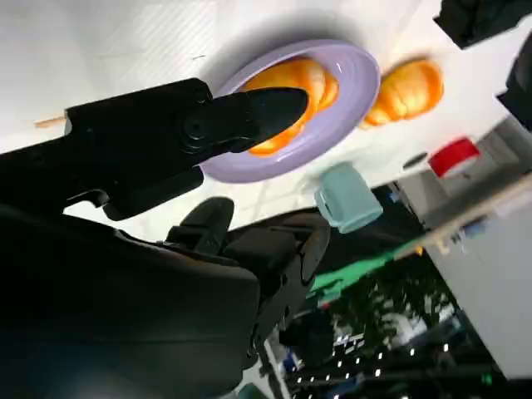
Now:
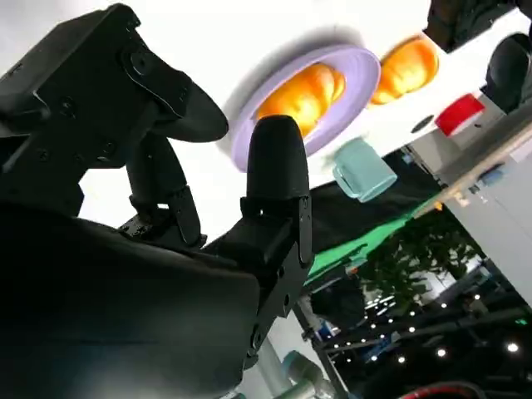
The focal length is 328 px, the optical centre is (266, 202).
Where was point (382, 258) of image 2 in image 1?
[357, 296]
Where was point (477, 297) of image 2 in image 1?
[446, 348]
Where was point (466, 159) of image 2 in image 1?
[452, 207]
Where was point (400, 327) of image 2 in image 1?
[366, 368]
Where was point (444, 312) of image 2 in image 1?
[412, 359]
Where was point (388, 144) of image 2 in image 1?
[378, 175]
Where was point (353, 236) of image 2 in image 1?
[330, 268]
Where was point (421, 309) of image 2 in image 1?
[389, 353]
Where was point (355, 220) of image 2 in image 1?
[333, 252]
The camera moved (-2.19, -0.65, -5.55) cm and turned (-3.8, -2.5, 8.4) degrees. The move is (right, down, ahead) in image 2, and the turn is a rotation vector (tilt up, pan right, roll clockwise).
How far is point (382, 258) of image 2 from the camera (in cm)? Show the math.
In image 1: (357, 296)
Lens distortion: small
Corrected for the turn = (357, 296) rotated by (3.8, 2.5, -8.4) degrees = (382, 259)
Disparity in y = 259 − 258 = 1 px, too small to triangulate
Depth ≈ 408.9 cm
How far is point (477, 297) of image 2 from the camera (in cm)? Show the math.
In image 1: (446, 348)
Lens distortion: small
Corrected for the turn = (446, 348) rotated by (3.8, 2.5, -8.4) degrees = (478, 298)
Disparity in x = 478 − 477 = 1 px, too small to triangulate
Depth ≈ 420.4 cm
